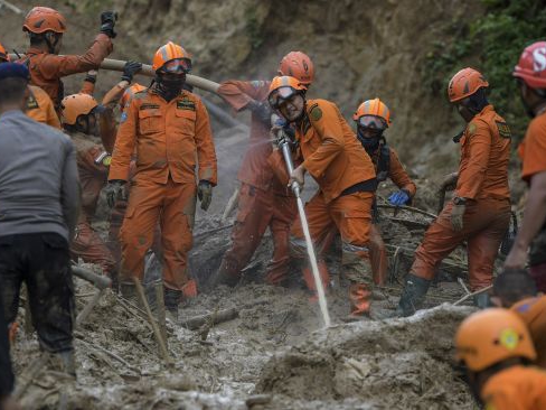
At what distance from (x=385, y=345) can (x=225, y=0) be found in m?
17.4

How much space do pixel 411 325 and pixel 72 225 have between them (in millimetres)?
2331

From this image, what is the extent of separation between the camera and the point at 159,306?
14.0 m

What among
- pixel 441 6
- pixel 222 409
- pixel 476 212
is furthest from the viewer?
pixel 441 6

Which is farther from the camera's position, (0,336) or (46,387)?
(46,387)

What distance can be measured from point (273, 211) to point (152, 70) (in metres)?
1.91

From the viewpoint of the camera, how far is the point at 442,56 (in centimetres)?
2615

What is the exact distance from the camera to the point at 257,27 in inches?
1124

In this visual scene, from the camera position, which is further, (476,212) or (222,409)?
(476,212)

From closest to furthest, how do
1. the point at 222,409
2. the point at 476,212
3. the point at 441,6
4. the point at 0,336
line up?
the point at 0,336
the point at 222,409
the point at 476,212
the point at 441,6

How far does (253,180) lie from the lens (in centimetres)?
1907

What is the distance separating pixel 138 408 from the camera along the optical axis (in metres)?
10.6

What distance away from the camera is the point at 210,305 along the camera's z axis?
61.0ft

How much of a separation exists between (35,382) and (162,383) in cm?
95

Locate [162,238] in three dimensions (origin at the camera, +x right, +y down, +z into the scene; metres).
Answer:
(-0.99, 0.30, 17.29)

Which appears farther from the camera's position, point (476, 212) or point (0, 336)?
point (476, 212)

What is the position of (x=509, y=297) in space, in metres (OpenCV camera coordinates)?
(1.15, 0.45, 9.33)

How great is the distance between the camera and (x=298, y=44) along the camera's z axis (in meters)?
28.6

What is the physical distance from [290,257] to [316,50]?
9947 millimetres

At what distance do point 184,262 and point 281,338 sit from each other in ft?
3.78

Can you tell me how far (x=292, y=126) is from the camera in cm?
1749

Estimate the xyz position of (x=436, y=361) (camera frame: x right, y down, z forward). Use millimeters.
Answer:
(1043, 994, 12246)

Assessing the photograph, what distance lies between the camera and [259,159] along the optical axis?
19.1 m
